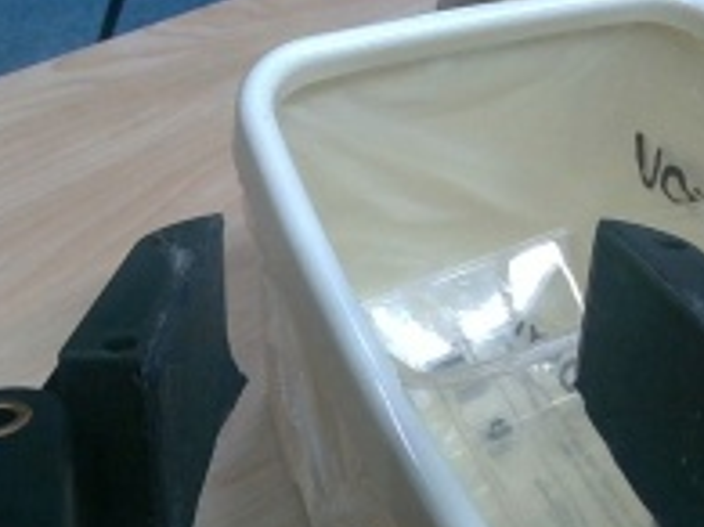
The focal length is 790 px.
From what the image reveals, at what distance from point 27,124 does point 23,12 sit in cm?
116.2

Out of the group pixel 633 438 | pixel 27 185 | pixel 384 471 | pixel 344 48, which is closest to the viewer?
pixel 633 438

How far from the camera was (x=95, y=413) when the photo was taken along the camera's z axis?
0.073m

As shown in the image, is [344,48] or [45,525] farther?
[344,48]

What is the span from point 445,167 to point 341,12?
0.797 feet

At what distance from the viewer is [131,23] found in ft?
4.379

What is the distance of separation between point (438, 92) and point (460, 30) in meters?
0.020

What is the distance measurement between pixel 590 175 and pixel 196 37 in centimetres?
25.2

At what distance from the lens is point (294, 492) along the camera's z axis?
288 millimetres

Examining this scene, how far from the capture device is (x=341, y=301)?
0.508 ft

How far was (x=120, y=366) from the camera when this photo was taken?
2.84 inches

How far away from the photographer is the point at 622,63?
0.250 m

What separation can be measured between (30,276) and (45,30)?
1.188 metres

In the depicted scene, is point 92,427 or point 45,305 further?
point 45,305

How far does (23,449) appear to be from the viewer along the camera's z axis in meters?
0.065

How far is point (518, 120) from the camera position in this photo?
25.5cm

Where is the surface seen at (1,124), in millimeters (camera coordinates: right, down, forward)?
(-174, -69, 385)

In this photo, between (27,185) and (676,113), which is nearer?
(676,113)

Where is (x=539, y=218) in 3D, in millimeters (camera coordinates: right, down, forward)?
(69, -17, 292)

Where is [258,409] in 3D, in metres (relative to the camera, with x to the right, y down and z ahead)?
(-0.037, 0.057, 0.305)

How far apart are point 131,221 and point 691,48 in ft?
0.783

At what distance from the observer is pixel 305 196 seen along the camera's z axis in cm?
17.2

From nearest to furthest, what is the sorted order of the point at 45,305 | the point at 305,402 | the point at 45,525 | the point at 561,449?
1. the point at 45,525
2. the point at 305,402
3. the point at 561,449
4. the point at 45,305
